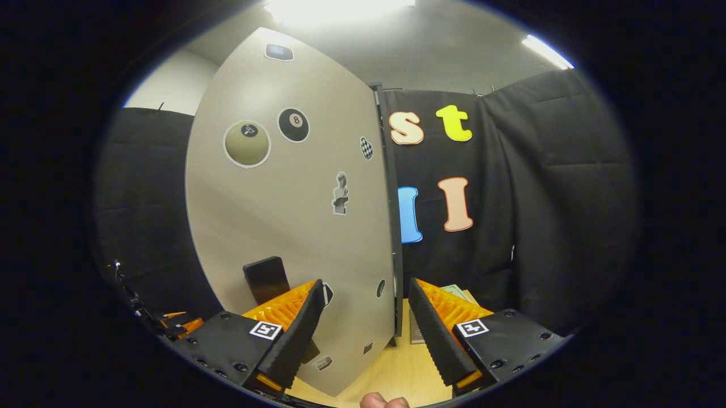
viewer distance to the surface at <402, 105>: 34.5 inches
open cabinet door pixel: <295, 226>
pixel of the black billiard-ball sticker: <294, 124>
